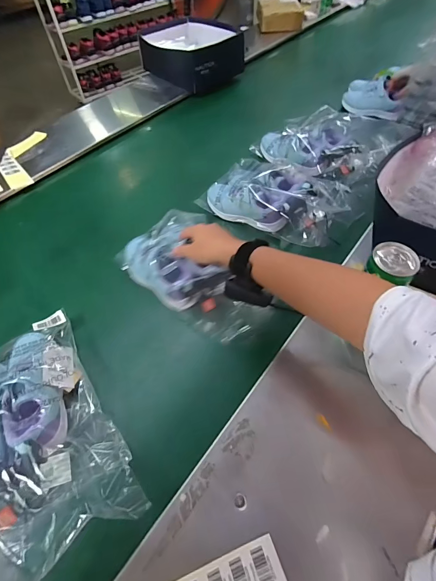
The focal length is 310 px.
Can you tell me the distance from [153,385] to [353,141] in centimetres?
69.8

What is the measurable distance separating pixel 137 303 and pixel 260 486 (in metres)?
0.36

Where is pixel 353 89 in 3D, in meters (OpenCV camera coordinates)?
(0.422, -0.632, 0.947)

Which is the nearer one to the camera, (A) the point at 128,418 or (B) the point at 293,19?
(A) the point at 128,418

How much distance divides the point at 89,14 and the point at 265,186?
213.5cm

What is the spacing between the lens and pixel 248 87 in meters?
1.10

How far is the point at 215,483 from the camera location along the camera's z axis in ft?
1.34

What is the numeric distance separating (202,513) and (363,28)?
195.1 centimetres

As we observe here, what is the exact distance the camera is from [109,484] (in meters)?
0.40

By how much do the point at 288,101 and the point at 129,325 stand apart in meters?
0.98

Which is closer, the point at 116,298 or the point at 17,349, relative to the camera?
the point at 17,349

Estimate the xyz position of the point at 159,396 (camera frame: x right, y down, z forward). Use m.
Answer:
(-0.093, 0.161, 0.501)

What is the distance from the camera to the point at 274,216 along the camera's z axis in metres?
0.64

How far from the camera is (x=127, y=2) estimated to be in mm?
1884

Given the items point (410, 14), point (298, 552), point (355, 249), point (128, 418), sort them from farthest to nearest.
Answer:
point (410, 14)
point (355, 249)
point (128, 418)
point (298, 552)

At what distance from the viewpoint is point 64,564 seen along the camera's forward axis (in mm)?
389

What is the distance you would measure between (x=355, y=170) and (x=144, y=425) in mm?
704

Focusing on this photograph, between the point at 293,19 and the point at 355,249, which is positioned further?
the point at 293,19

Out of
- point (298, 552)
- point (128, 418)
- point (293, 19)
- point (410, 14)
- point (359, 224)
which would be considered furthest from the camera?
point (410, 14)

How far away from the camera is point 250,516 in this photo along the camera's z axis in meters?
0.39

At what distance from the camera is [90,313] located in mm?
578

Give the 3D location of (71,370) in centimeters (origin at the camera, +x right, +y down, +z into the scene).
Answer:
(-23.1, 12.1, 49.5)

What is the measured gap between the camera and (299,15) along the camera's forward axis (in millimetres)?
1252
